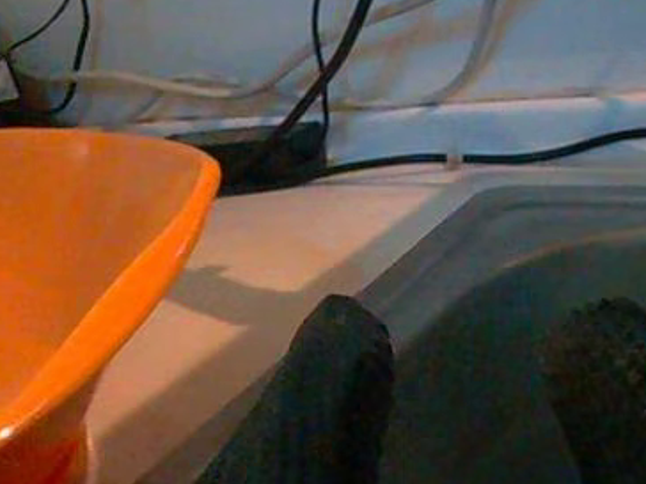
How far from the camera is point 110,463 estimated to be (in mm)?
218

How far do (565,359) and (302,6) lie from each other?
1.373 ft

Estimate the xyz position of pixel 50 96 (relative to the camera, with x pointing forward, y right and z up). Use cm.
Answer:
(64.4, -22.8, 12.2)

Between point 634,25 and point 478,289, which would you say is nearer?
point 478,289

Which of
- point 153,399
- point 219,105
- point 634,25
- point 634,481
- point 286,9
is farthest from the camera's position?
point 219,105

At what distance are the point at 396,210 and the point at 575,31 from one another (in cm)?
14.4

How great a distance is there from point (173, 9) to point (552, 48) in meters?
0.280

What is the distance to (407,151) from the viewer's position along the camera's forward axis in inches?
18.53

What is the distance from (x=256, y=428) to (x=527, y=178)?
0.358 meters

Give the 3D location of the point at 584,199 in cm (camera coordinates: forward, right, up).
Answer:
(35.2, 13.4, 2.2)

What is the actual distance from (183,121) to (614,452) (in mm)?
533

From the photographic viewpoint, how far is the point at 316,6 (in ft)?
1.512

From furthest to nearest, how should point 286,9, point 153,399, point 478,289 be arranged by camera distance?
1. point 286,9
2. point 478,289
3. point 153,399

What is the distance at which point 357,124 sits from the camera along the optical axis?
48.7 centimetres

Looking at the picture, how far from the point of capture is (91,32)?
59.9cm

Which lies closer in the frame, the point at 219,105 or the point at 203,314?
the point at 203,314

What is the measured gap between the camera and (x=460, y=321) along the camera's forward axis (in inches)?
11.25

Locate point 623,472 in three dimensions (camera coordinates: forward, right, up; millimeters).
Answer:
(69, 31, -24)

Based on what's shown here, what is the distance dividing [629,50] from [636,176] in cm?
7.2

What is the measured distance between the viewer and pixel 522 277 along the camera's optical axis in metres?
0.309

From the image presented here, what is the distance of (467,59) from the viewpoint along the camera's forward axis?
1.434ft

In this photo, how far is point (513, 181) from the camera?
15.79 inches

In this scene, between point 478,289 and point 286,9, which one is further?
point 286,9
